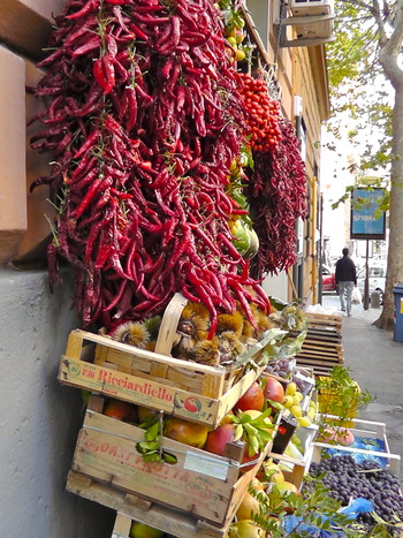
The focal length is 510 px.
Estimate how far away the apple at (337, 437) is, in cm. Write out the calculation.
Endpoints: (319, 434), (354, 438)
Actual size ≈ 27.1 cm
Apparent size = sqrt((354 - 319)^2 + (438 - 434)^2) = 35 px
Depth = focal length * actual size / apparent size = 510 * 27.1 / 35 = 394.9 cm
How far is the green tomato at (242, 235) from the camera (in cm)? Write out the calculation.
Endpoints: (240, 219), (242, 255)
Actual size ≈ 20.6 cm
Apparent size = sqrt((242 - 240)^2 + (255 - 219)^2) = 36 px
Depth = focal length * actual size / apparent size = 510 * 20.6 / 36 = 291.8 cm
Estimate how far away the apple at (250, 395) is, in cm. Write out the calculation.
Endpoints: (258, 382), (234, 410)
Actual size ≈ 14.9 cm
Apparent size = sqrt((258 - 234)^2 + (410 - 382)^2) = 37 px
Depth = focal length * actual size / apparent size = 510 * 14.9 / 37 = 205.4 cm
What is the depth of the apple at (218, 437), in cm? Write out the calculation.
Endpoints: (230, 423), (210, 452)
Actual size ≈ 12.6 cm
Apparent size = sqrt((230 - 210)^2 + (452 - 423)^2) = 35 px
Depth = focal length * actual size / apparent size = 510 * 12.6 / 35 = 183.6 cm
